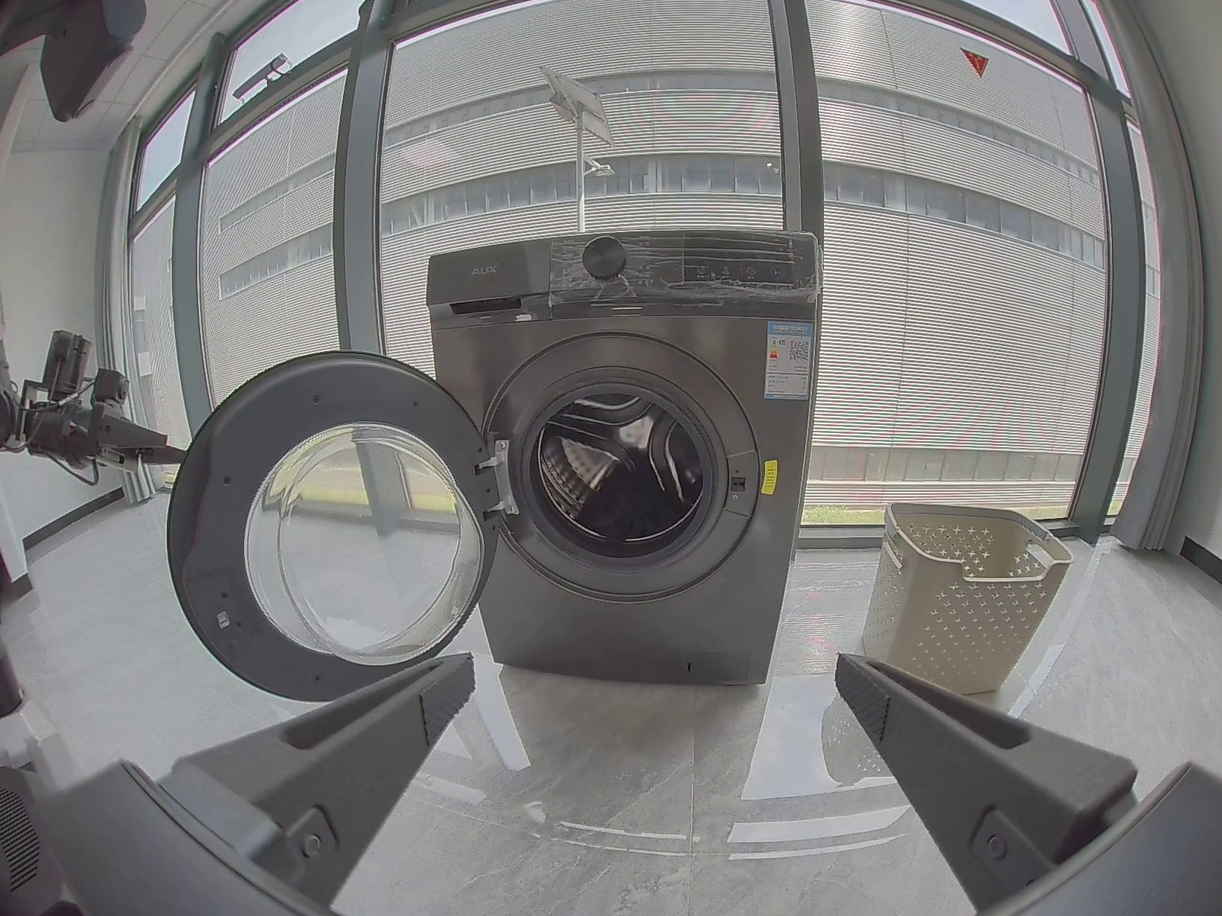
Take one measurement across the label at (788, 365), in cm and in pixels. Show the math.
True span ≈ 10.8 cm
Edge pixels: (788, 399), (790, 322)
Apparent span = √((790 − 788)² + (399 − 322)²) = 77 px
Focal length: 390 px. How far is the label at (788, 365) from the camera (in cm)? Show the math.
Depth = focal length × true span / apparent span = 390 × 10.8 / 77 = 54.7 cm
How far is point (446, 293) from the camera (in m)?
0.524
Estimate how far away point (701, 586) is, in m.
0.650
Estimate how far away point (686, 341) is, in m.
0.524
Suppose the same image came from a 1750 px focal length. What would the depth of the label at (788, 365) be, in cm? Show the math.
Depth = focal length × true span / apparent span = 1750 × 10.8 / 77 = 245.5 cm
